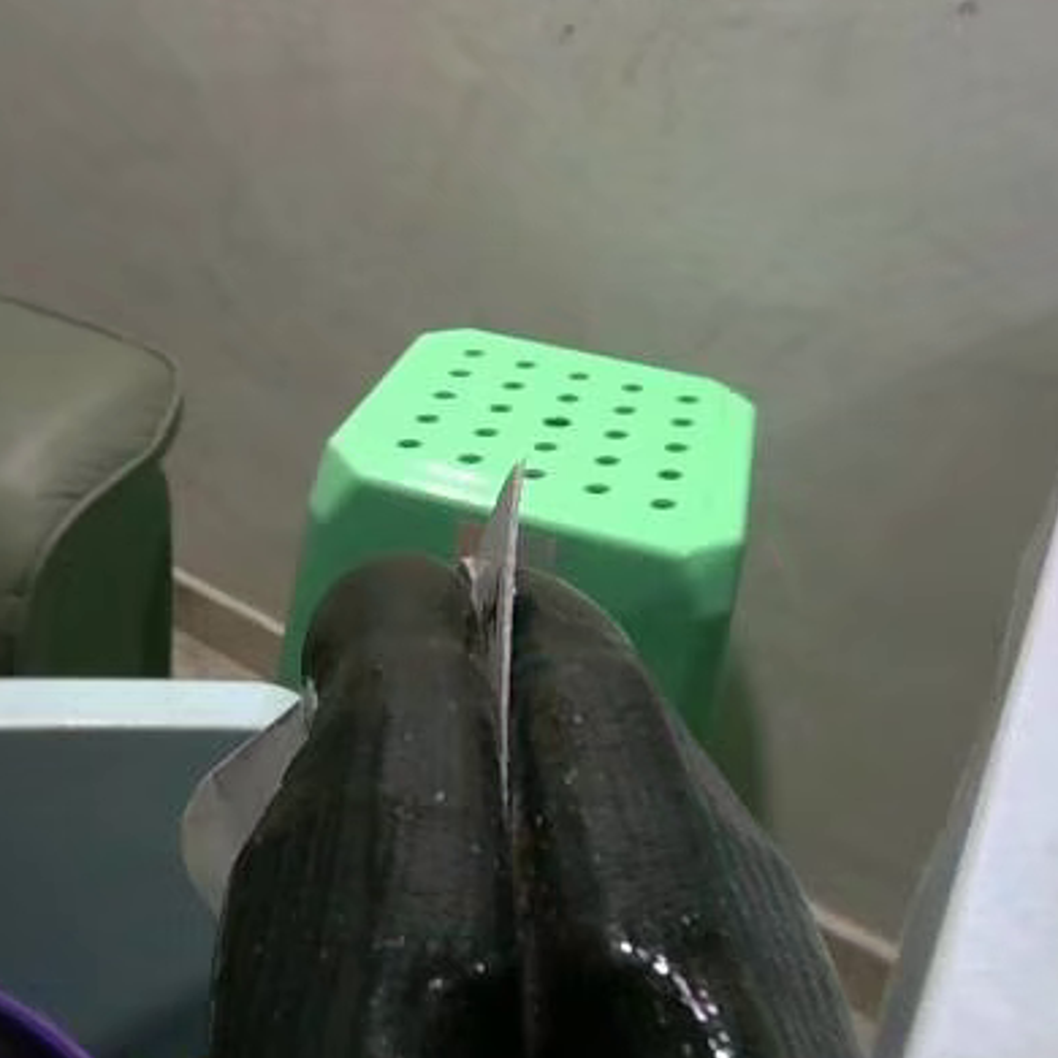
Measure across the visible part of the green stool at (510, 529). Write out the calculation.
Real span ≈ 25.1 cm
Edges: (314, 494), (738, 571)
Apparent span = √((738 - 314)² + (571 - 494)²) = 431 px
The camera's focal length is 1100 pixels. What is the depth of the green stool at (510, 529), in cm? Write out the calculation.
Distance from the camera = focal length × real span / apparent span = 1100 × 25.1 / 431 = 64.1 cm
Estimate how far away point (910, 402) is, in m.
0.810
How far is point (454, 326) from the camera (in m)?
0.971
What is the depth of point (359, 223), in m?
0.985
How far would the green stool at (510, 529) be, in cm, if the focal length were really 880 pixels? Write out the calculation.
Distance from the camera = focal length × real span / apparent span = 880 × 25.1 / 431 = 51.2 cm
